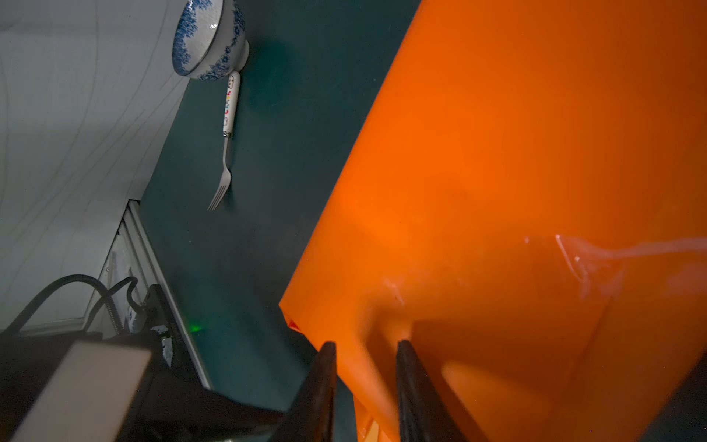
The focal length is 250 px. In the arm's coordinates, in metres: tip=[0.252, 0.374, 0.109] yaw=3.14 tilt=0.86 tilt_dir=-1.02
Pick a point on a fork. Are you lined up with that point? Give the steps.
Fork: pixel (225, 168)
Where the gripper would land, going straight down: (373, 348)
Error right in the image ~ -0.259 m
Error up in the image ~ 0.159 m
Image right, in the arm's axes = (cos(yaw), sin(yaw)) = (cos(3.14), sin(3.14)) = (-1.000, 0.002)
Image up, in the arm's axes = (-sin(yaw), cos(yaw)) = (-0.002, -1.000)
Move = error right * image right + error up * image up = -0.259 * (-1.000, 0.002) + 0.159 * (-0.002, -1.000) = (0.259, -0.160) m
Target = tip + move = (0.252, 0.374) + (0.259, -0.160) = (0.511, 0.214) m
Length of the move = sqrt(0.259**2 + (-0.160)**2) = 0.304 m
Lined up (within 0.02 m)? 0.304 >= 0.02, so no
